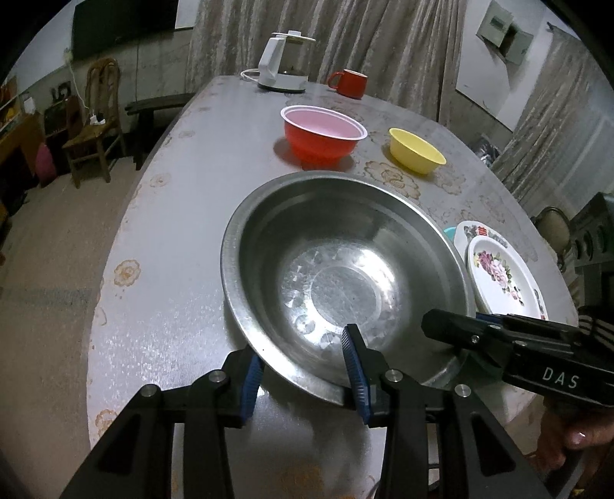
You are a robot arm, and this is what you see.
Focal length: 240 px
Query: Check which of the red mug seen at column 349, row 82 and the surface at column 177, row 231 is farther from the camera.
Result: the red mug seen at column 349, row 82
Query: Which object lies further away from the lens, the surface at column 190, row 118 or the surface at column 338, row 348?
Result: the surface at column 190, row 118
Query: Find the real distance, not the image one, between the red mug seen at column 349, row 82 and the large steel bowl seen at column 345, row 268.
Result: ~67.1 cm
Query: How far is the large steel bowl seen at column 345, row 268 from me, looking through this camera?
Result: ~19.4 cm
